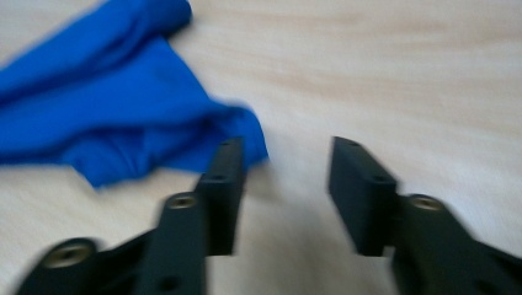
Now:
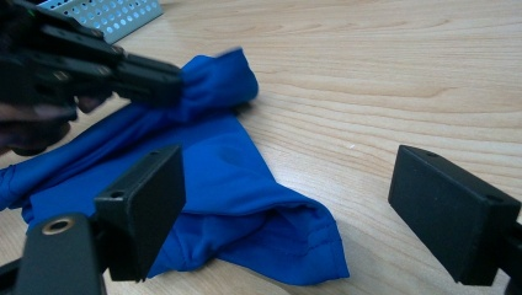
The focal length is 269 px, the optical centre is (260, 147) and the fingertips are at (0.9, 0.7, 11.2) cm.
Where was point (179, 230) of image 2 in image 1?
[122, 145]
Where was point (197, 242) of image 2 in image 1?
[140, 153]
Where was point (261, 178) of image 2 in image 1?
[195, 93]
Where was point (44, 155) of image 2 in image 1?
out of view
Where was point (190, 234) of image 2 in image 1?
[133, 148]
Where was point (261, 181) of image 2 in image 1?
[195, 94]
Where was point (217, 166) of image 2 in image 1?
[153, 86]
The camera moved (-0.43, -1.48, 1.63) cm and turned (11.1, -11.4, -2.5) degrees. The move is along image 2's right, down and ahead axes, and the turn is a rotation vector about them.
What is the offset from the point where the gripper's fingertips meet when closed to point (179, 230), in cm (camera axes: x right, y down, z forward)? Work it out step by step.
Same point in image 1: (122, 145)
Lens distortion: small
With the camera's turn undone = (122, 145) rotated by (-11.1, 11.4, 2.5) degrees = (182, 191)
Shift in y = 191 − 230 = -39 px
Pixels from centre = 191 − 147 = 44 px
Depth = (focal length × move down − pixels from centre × move ahead) ÷ shift = (269 × (-1.48) − 44 × 1.63) ÷ (-39) = (-398.12 − 71.72) ÷ (-39) = -469.84 ÷ (-39) = 12.0 cm
Right of the camera = (x − centre x) × depth ÷ focal length = (179 − 260) × 12.0 ÷ 269 = -3.6 cm
Down from the camera = (y − centre y) × depth ÷ focal length = (230 − 147) × 12.0 ÷ 269 = 3.7 cm
From the fingertips = (right, down, depth) − fingertips = (-3.6, 3.7, 12.0) − (0.9, 0.7, 11.2) = (-4.5, 3.0, 0.8) cm
Between the fingers? no
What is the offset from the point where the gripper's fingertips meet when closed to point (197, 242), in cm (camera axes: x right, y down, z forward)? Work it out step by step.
Same point in image 1: (140, 153)
Lens distortion: small
With the camera's turn undone = (140, 153) rotated by (-11.1, 11.4, 2.5) degrees = (197, 200)
Shift in y = 200 − 242 = -42 px
Pixels from centre = 200 − 147 = 53 px
Depth = (focal length × move down − pixels from centre × move ahead) ÷ shift = (269 × (-1.48) − 53 × 1.63) ÷ (-42) = (-398.12 − 86.39) ÷ (-42) = -484.51 ÷ (-42) = 11.5 cm
Right of the camera = (x − centre x) × depth ÷ focal length = (197 − 260) × 11.5 ÷ 269 = -2.7 cm
Down from the camera = (y − centre y) × depth ÷ focal length = (242 − 147) × 11.5 ÷ 269 = 4.1 cm
From the fingertips = (right, down, depth) − fingertips = (-2.7, 4.1, 11.5) − (0.9, 0.7, 11.2) = (-3.6, 3.4, 0.3) cm
Between the fingers? no
